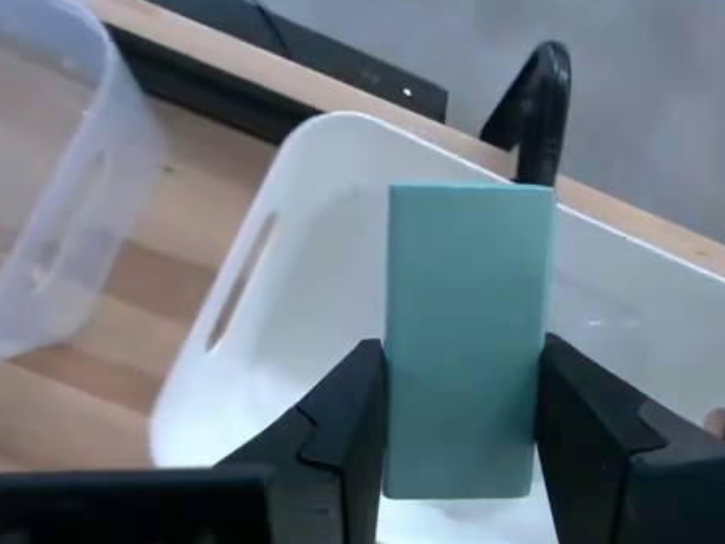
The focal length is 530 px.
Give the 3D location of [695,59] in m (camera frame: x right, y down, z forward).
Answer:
(0.788, -0.506, 1.174)

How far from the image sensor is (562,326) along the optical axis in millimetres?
258

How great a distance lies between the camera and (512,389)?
3.61 inches

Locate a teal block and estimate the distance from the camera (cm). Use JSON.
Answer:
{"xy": [466, 337], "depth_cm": 9.2}

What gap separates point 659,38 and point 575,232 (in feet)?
4.151

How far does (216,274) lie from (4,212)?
0.105 metres

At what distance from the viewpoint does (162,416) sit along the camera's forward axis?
0.172 metres

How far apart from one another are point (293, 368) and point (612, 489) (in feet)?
0.684

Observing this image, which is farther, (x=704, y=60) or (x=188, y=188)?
(x=704, y=60)

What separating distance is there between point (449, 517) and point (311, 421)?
8.33 inches

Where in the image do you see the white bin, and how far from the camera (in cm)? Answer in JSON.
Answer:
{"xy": [264, 327], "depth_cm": 25.8}

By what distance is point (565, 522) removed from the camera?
74mm

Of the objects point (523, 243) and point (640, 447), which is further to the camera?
point (523, 243)

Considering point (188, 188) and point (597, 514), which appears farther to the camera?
point (188, 188)

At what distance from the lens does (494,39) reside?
1168 millimetres

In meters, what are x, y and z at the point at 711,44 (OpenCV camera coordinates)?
(0.834, -0.545, 1.181)

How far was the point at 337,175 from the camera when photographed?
0.228m

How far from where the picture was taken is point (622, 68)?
1166mm

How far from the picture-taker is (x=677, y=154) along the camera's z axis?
1138 millimetres
